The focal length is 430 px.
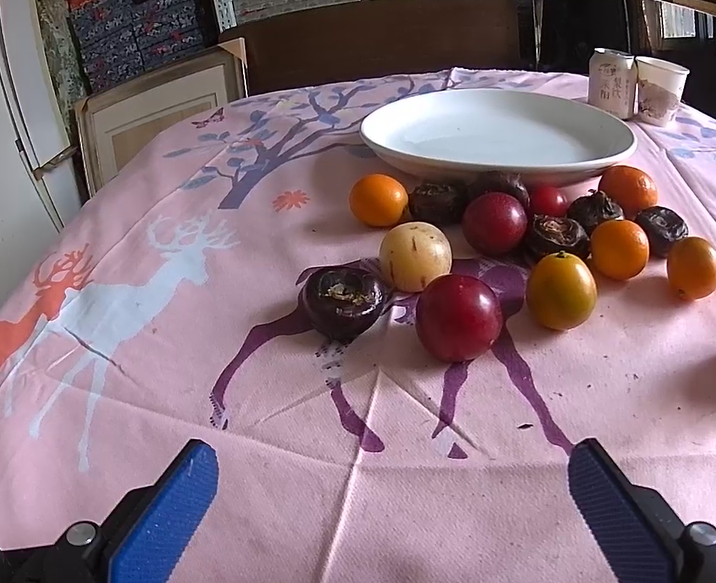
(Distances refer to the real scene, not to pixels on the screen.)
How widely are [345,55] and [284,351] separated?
1.183 m

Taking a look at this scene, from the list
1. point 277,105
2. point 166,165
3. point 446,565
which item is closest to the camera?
point 446,565

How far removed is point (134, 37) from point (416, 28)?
0.959 m

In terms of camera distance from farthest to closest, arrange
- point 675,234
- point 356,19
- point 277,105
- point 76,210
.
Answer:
point 76,210 > point 356,19 > point 277,105 > point 675,234

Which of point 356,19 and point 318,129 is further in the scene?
point 356,19

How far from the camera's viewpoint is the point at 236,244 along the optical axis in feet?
1.030

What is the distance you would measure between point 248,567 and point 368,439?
73mm

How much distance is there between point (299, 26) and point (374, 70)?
0.889ft

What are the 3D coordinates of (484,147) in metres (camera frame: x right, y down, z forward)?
(0.118, -0.139, 0.380)

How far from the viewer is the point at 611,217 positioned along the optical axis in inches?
9.47

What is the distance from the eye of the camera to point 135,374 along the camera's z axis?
0.222 m

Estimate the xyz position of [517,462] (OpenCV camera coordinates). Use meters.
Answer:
(0.062, 0.067, 0.150)

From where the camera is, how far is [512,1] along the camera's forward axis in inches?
39.21

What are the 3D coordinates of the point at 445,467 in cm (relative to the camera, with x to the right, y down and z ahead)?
(3.4, 6.9, 15.5)

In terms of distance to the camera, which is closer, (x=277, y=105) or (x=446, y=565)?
(x=446, y=565)

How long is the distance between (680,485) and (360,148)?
1.282 feet

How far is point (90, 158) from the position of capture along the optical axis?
1240mm

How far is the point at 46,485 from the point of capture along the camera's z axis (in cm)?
16.7

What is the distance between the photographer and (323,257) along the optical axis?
0.282 metres

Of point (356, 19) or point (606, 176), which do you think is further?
point (356, 19)

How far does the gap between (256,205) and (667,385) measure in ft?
1.073

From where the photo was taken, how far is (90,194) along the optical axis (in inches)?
50.76

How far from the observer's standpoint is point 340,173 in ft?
1.238
